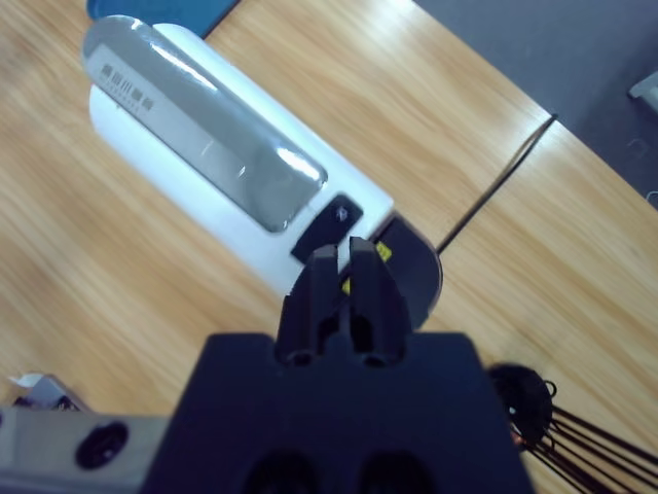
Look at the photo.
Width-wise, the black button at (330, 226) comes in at 19mm.
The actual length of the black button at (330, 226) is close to 46mm.
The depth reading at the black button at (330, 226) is 175mm.
